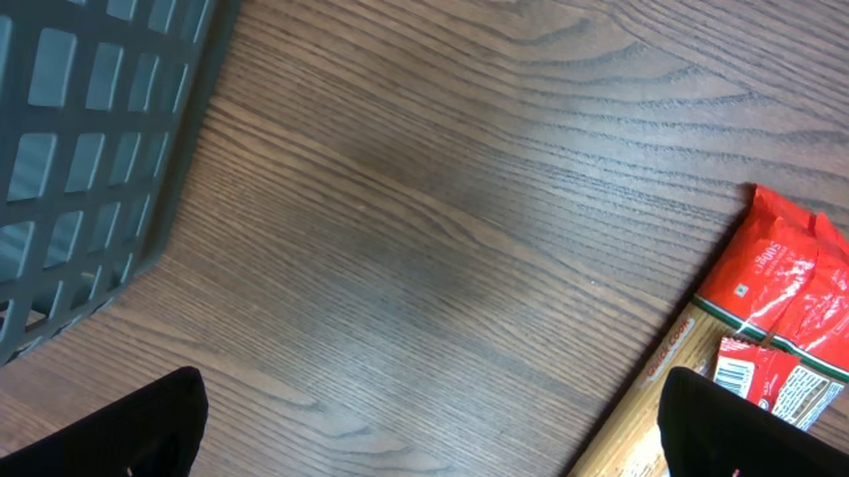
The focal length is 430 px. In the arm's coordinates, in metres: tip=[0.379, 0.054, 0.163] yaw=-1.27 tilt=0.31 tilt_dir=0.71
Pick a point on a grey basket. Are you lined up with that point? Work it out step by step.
Grey basket: pixel (110, 61)
Where the gripper would land: (460, 246)
Error right in the image: about -0.133 m
Error up in the image: about 0.088 m
Image right, in the arm's axes = (cos(yaw), sin(yaw)) = (cos(-1.27), sin(-1.27)) = (0.296, -0.955)
Image up, in the arm's axes = (-sin(yaw), cos(yaw)) = (0.955, 0.296)
Move = error right * image right + error up * image up = -0.133 * (0.296, -0.955) + 0.088 * (0.955, 0.296) = (0.045, 0.153) m
New position = tip + move = (0.379, 0.054) + (0.045, 0.153) = (0.424, 0.207) m
Length of the move = sqrt(0.045^2 + 0.153^2) = 0.159 m
Lined up (within 0.02 m)? 0.159 >= 0.02, so no
